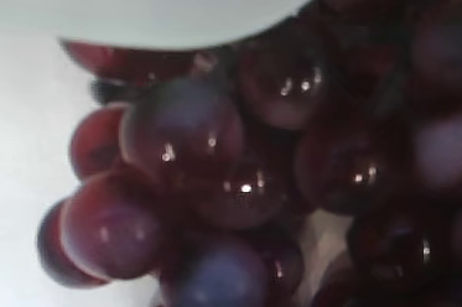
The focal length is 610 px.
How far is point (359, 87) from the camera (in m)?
0.10
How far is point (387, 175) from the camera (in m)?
0.10
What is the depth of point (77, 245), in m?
0.10
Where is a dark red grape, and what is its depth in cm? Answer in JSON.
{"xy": [117, 234], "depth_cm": 9.3}
